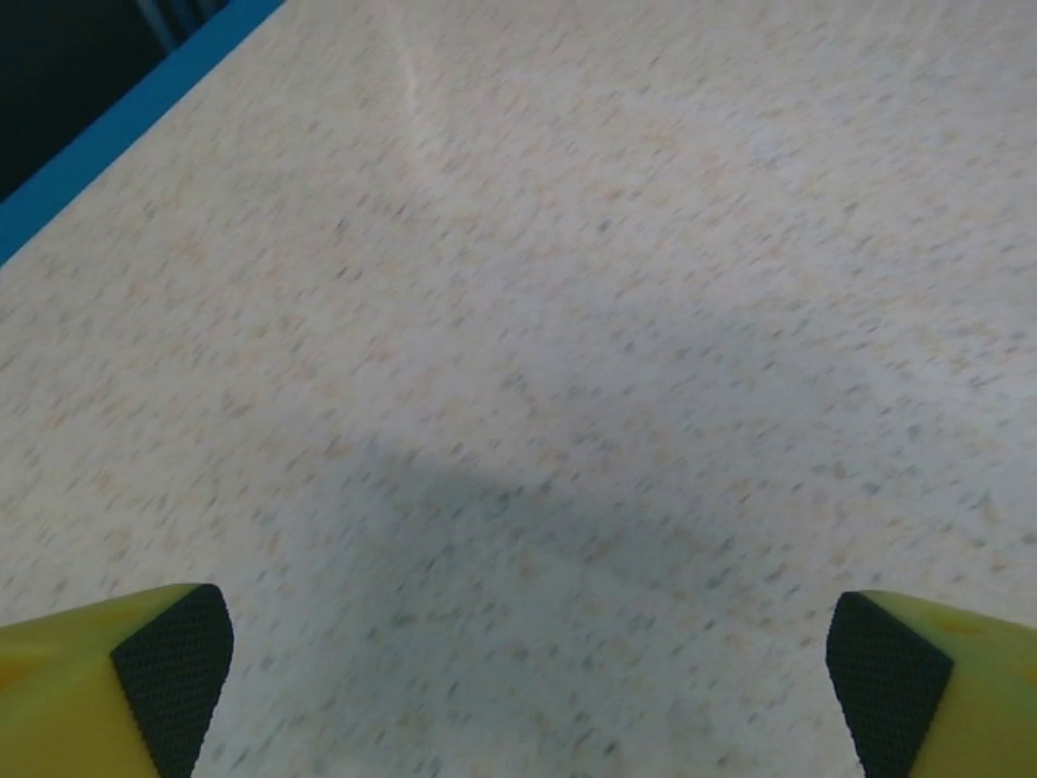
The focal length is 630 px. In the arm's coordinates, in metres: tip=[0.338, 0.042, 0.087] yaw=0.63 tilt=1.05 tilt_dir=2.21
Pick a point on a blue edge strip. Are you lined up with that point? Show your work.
Blue edge strip: at (122, 122)
Going straight down, the gripper lands at: (536, 693)
Offset right in the image ≈ -0.205 m
Offset up in the image ≈ 0.256 m
Image right, in the arm's axes = (cos(yaw), sin(yaw)) = (cos(0.63), sin(0.63)) = (0.808, 0.589)
Image up, in the arm's axes = (-sin(yaw), cos(yaw)) = (-0.589, 0.808)
Move = offset right * image right + offset up * image up = -0.205 * (0.808, 0.589) + 0.256 * (-0.589, 0.808) = (-0.316, 0.086) m
Goal = tip + move = (0.338, 0.042) + (-0.316, 0.086) = (0.022, 0.128) m
Distance to move = sqrt((-0.316)^2 + 0.086^2) = 0.327 m
Lined up (within 0.02 m)? 0.327 >= 0.02, so no
